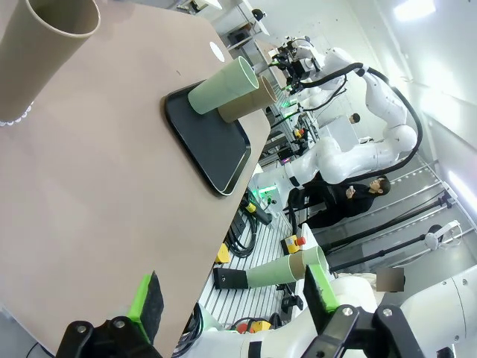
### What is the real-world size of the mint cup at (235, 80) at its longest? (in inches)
6.7in

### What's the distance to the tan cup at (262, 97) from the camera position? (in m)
0.700m

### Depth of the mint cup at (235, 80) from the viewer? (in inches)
21.8in

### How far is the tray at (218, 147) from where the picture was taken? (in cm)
67.7cm

